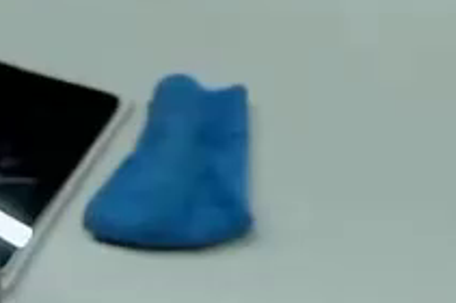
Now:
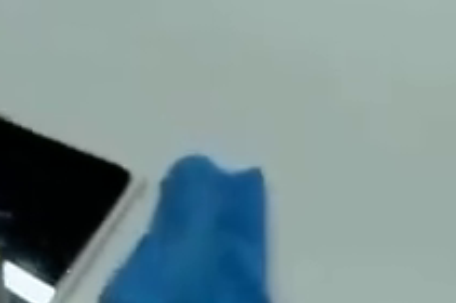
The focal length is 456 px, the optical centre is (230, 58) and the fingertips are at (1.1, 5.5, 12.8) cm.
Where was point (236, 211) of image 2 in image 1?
[218, 126]
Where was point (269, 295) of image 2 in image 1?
[249, 206]
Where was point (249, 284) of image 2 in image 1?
[230, 196]
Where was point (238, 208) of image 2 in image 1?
[220, 124]
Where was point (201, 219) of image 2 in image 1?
[183, 135]
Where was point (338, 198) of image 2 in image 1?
[323, 114]
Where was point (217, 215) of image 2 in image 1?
[198, 131]
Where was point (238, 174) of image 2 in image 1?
[221, 91]
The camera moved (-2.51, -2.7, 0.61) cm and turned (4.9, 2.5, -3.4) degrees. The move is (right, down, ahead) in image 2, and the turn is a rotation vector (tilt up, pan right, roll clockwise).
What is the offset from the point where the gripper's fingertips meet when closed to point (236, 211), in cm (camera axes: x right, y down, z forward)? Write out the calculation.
Same point in image 1: (218, 126)
Lens distortion: too large to triangulate
Depth ≈ 25.6 cm
Right of the camera ≈ 0.4 cm
Down from the camera ≈ 8.9 cm
Offset = (right, down, depth) - fingertips = (0.4, 8.9, 25.6) - (1.1, 5.5, 12.8) = (-0.7, 3.4, 12.8) cm
Is that point where the fingertips would close? no
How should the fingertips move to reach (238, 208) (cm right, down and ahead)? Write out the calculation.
Same point in image 1: (220, 124)
Lens distortion: too large to triangulate
Depth ≈ 25.7 cm
Right of the camera ≈ 0.5 cm
Down from the camera ≈ 8.8 cm
Offset = (right, down, depth) - fingertips = (0.5, 8.8, 25.7) - (1.1, 5.5, 12.8) = (-0.6, 3.3, 12.9) cm
Is that point where the fingertips would close? no
